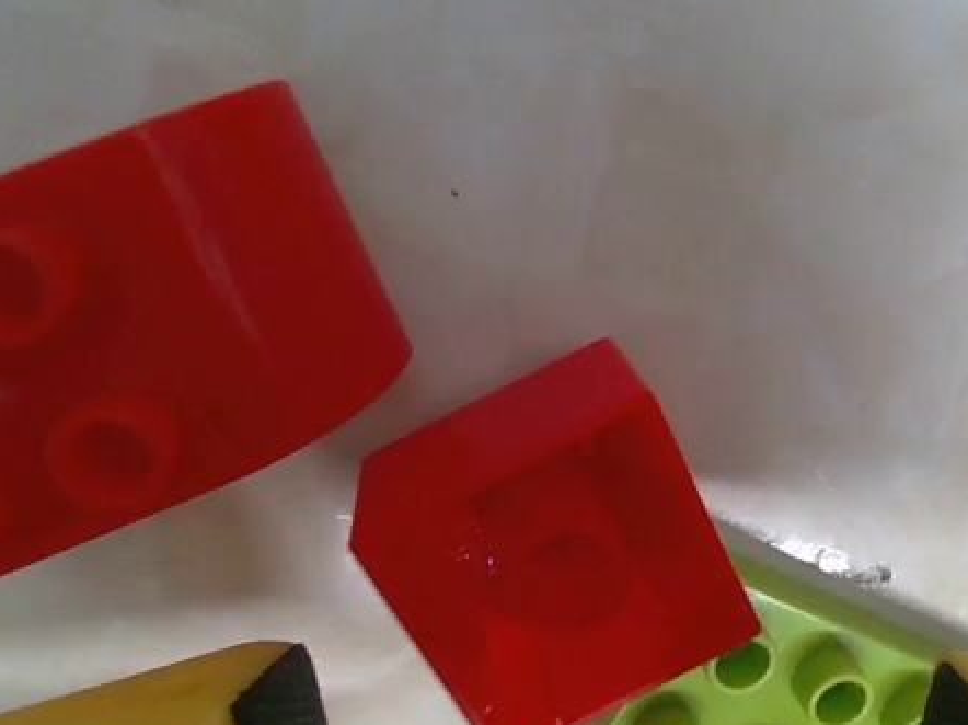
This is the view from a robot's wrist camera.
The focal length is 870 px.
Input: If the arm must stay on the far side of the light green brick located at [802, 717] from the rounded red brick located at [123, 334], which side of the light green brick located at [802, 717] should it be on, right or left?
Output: right
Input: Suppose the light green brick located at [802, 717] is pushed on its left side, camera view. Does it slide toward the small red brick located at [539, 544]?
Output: no
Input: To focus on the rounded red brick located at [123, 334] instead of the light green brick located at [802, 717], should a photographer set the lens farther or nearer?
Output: nearer
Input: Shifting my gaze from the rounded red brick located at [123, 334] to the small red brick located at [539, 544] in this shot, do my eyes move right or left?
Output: right
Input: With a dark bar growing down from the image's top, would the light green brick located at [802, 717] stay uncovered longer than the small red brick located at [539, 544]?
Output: yes
